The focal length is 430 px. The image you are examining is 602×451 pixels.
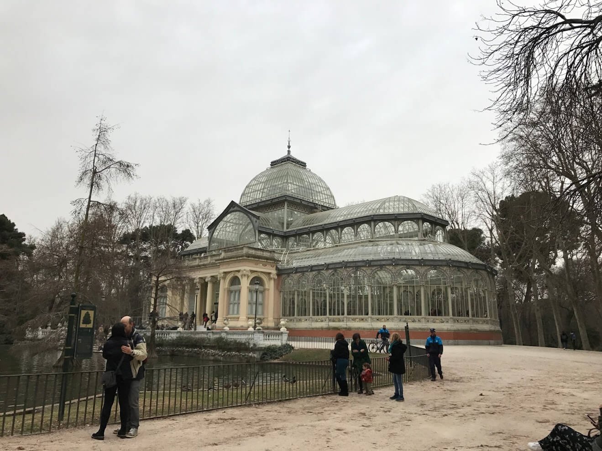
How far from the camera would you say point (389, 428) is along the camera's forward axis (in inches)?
283

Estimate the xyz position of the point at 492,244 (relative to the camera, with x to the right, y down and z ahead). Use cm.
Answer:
(1686, 169, 3741)

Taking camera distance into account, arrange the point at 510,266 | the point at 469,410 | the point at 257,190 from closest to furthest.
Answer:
the point at 469,410 < the point at 510,266 < the point at 257,190

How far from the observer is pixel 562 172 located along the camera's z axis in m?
19.7

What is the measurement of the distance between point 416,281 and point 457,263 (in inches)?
129

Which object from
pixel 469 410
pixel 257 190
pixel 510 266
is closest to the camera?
pixel 469 410

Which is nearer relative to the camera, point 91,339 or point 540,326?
point 91,339

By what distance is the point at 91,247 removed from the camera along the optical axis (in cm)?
1786

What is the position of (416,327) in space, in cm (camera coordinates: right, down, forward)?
(797, 703, 2923)

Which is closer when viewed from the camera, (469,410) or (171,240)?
(469,410)

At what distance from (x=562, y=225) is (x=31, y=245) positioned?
4803cm

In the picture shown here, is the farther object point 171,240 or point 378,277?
point 171,240

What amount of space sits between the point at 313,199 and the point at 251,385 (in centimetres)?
3787

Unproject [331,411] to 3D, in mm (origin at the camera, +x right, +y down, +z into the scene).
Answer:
(617, 3817, 8719)

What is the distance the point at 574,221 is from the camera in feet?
33.7

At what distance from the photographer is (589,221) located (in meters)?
12.2

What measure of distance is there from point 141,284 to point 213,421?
3377 centimetres

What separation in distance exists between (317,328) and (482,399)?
77.7 ft

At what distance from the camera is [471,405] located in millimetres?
9219

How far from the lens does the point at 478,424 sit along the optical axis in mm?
7434

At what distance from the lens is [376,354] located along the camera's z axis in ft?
69.2

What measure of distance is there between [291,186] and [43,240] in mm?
24910

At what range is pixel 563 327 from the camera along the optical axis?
41875 millimetres
